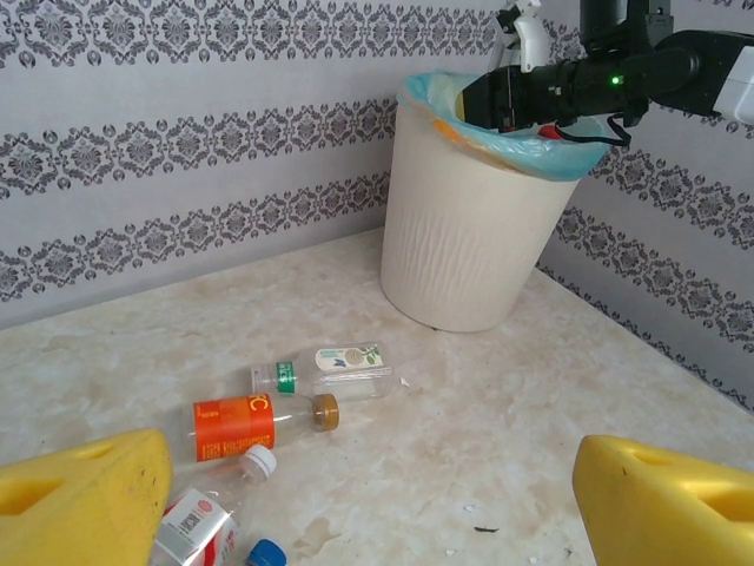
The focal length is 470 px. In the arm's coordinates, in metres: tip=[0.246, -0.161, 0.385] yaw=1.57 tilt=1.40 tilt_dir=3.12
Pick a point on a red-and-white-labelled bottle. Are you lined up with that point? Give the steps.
Red-and-white-labelled bottle: at (194, 525)
Going straight down, the gripper lands: below the picture
Offset right in the picture ≈ -0.097 m
Offset up in the picture ≈ 0.130 m
Picture right, in the arm's axes = (cos(yaw), sin(yaw)) = (cos(1.57), sin(1.57)) = (0.001, 1.000)
Picture up, in the arm's axes = (-sin(yaw), cos(yaw)) = (-1.000, 0.001)
Move = offset right × picture right + offset up × picture up = -0.097 × (0.001, 1.000) + 0.130 × (-1.000, 0.001) = (-0.130, -0.097) m
New position = tip + move = (0.246, -0.161) + (-0.130, -0.097) = (0.116, -0.258) m
Length of the move = √((-0.130)² + (-0.097)²) = 0.162 m
Lined up (within 0.02 m)? 0.162 ≥ 0.02, so no
